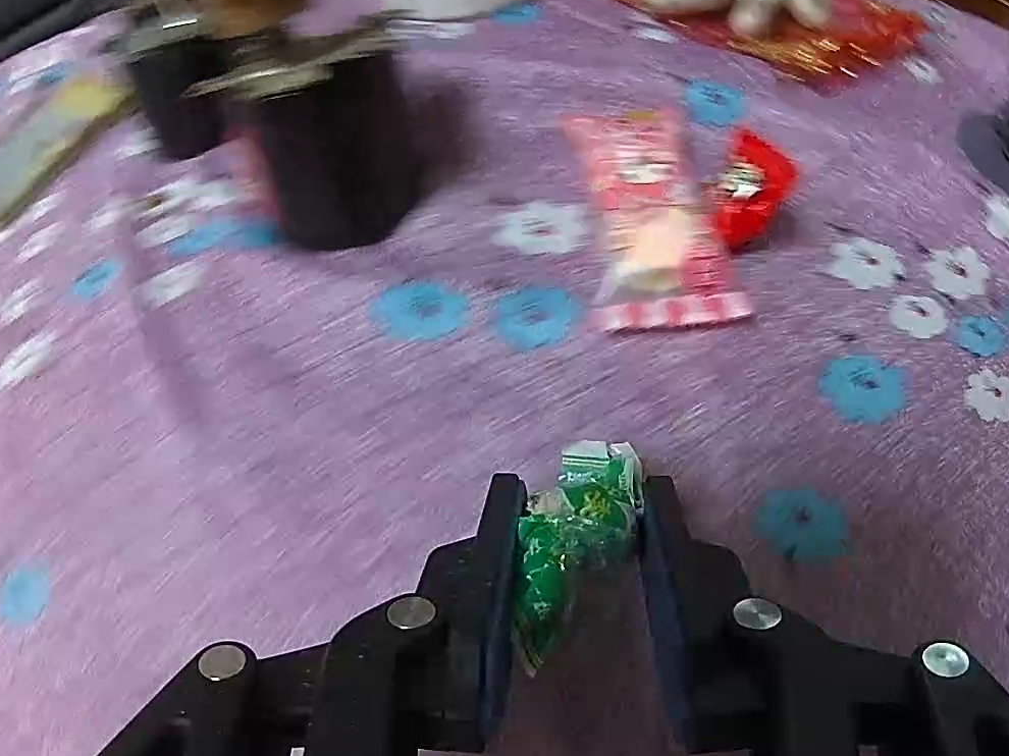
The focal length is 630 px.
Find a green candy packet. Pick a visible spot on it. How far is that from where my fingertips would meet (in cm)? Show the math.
Where the fingertips would meet: pixel (576, 491), depth: about 13.1 cm
Green candy packet: pixel (573, 532), depth: about 10.3 cm
Forward = object depth - fingertip depth = 10.3 - 13.1 = -2.8 cm
Right of the fingertips: about 0.0 cm
Down from the fingertips: about 0.0 cm
Distance = sqrt(forward^2 + right^2 + down^2) = sqrt((-2.8)^2 + 0.0^2 + 0.0^2) = 2.8 cm
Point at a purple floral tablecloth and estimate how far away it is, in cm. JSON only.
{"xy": [280, 441], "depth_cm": 14.6}
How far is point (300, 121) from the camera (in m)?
0.153
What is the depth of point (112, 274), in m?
0.180
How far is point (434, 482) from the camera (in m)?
0.142
